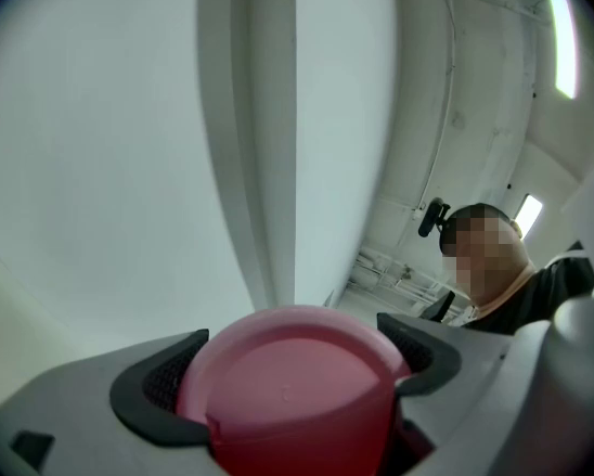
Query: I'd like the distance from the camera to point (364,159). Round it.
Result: Maybe 91 cm.
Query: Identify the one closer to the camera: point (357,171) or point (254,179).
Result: Point (254,179) is nearer.
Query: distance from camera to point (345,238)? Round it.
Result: It's about 123 cm away.
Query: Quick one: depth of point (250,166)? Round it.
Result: It's 50 cm away.
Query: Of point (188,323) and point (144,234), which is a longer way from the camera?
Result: Point (188,323) is deeper.
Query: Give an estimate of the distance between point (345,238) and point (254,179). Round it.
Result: ~89 cm
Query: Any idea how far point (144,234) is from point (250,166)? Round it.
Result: I'd say 37 cm.
